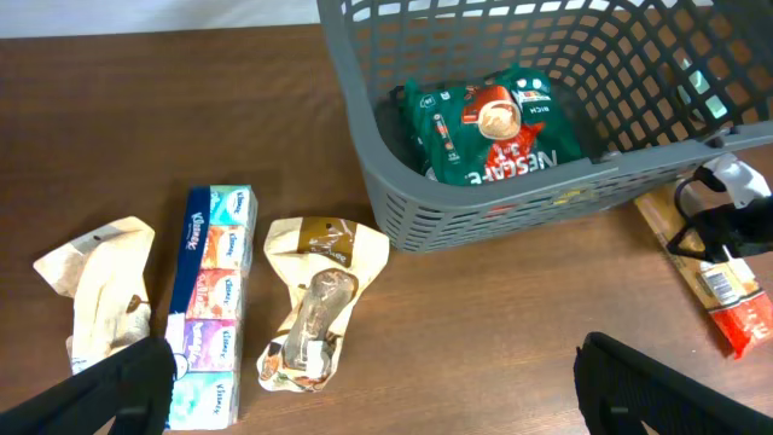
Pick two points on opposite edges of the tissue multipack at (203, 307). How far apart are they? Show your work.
Actual size ≈ 7.5 cm
Endpoints: (171, 304), (243, 311)
Size in the image = √((243 − 171)² + (311 − 304)²) = 72 px
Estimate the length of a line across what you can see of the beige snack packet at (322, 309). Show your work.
Actual size ≈ 19.4 cm
Endpoints: (317, 390), (328, 217)
Size in the image = √((328 − 317)² + (390 − 217)²) = 173 px
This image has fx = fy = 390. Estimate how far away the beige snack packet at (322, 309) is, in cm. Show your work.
Depth = focal length × actual size / size in the image = 390 × 19.4 / 173 = 43.7 cm
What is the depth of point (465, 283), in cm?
51.6
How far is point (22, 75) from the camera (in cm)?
57.6
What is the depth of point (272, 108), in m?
0.594
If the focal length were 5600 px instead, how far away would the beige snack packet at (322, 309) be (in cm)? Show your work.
Depth = focal length × actual size / size in the image = 5600 × 19.4 / 173 = 628.0 cm
